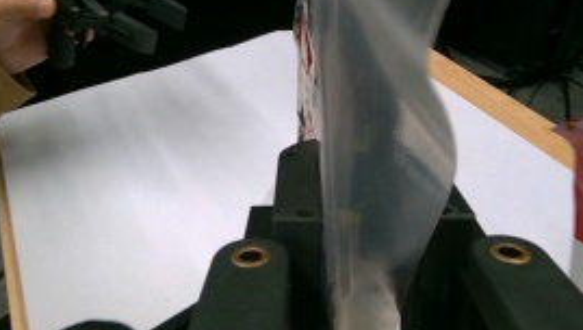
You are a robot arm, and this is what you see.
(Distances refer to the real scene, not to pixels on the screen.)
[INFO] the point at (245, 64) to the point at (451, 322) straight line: 595 millimetres
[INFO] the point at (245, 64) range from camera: 647 millimetres
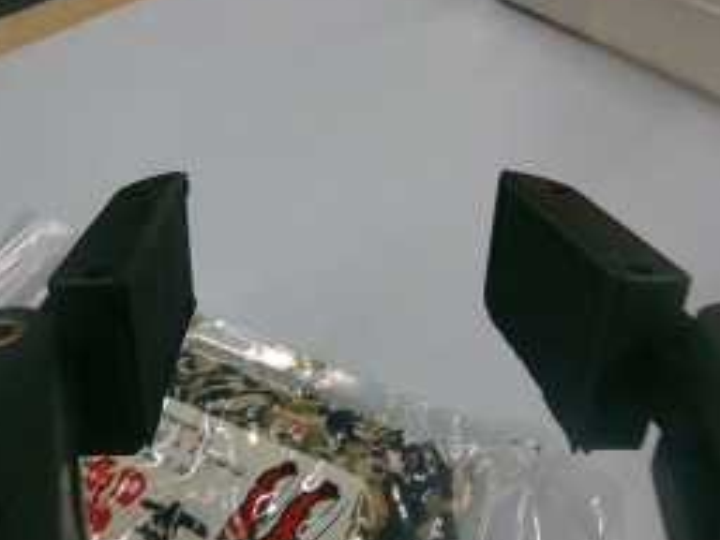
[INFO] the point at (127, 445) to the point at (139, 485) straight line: 128 millimetres
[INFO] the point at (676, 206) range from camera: 323 millimetres
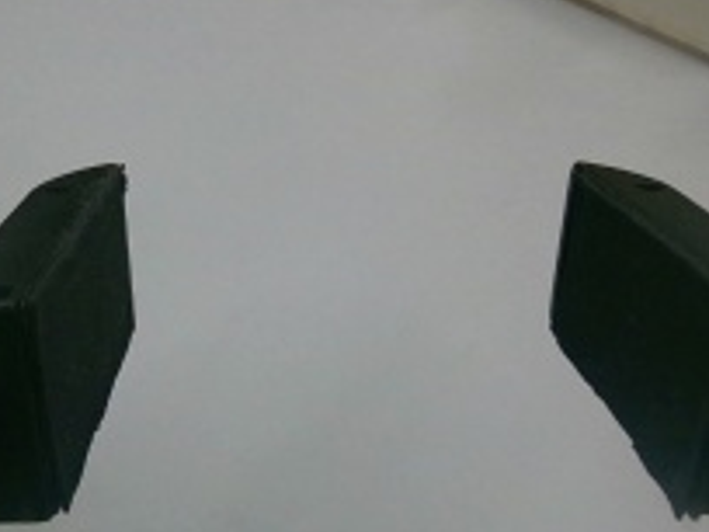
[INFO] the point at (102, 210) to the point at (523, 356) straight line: 187 millimetres
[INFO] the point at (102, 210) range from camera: 91 millimetres
